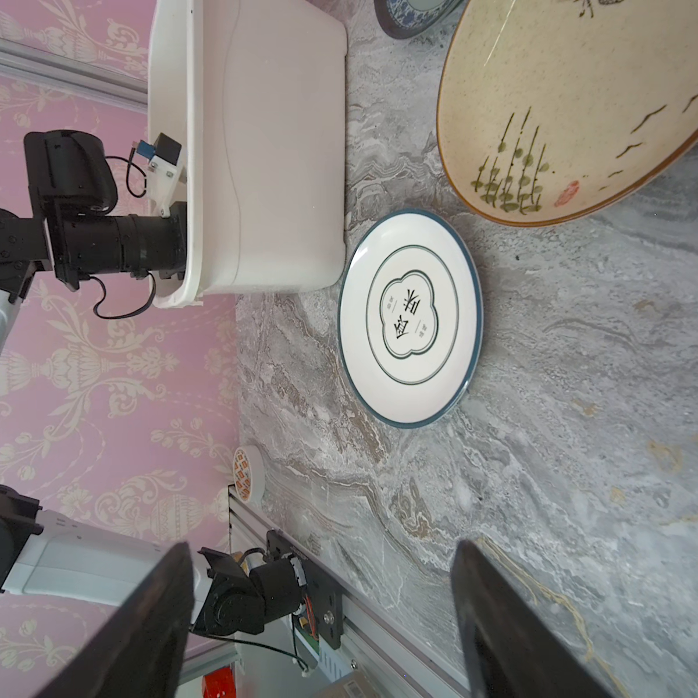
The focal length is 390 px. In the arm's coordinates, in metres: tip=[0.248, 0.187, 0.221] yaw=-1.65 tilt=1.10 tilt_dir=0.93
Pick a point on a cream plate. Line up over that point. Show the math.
Cream plate: pixel (586, 88)
Where the gripper would land: (670, 456)
Offset right in the picture: about -0.031 m
Offset up in the picture: about 0.196 m
Picture right, in the arm's axes = (cos(yaw), sin(yaw)) = (cos(-1.65), sin(-1.65)) = (-0.079, -0.997)
Picture up, in the arm's axes = (-sin(yaw), cos(yaw)) = (0.997, -0.079)
Move = offset right * picture right + offset up * picture up = -0.031 * (-0.079, -0.997) + 0.196 * (0.997, -0.079) = (0.198, 0.015) m
New position = tip + move = (0.248, 0.187) + (0.198, 0.015) = (0.446, 0.202) m
Length of the move = sqrt(0.198^2 + 0.015^2) = 0.199 m
Lined up before the move (within 0.02 m)? 0.199 >= 0.02, so no
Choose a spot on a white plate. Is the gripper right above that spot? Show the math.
White plate: pixel (411, 301)
Where the gripper would land: (670, 456)
Offset right in the picture: about -0.177 m
Offset up in the picture: about 0.094 m
Picture right, in the arm's axes = (cos(yaw), sin(yaw)) = (cos(-1.65), sin(-1.65)) = (-0.079, -0.997)
Picture up, in the arm's axes = (-sin(yaw), cos(yaw)) = (0.997, -0.079)
Move = offset right * picture right + offset up * picture up = -0.177 * (-0.079, -0.997) + 0.094 * (0.997, -0.079) = (0.108, 0.169) m
New position = tip + move = (0.248, 0.187) + (0.108, 0.169) = (0.356, 0.356) m
Length of the move = sqrt(0.108^2 + 0.169^2) = 0.201 m
Lined up (within 0.02 m)? 0.201 >= 0.02, so no
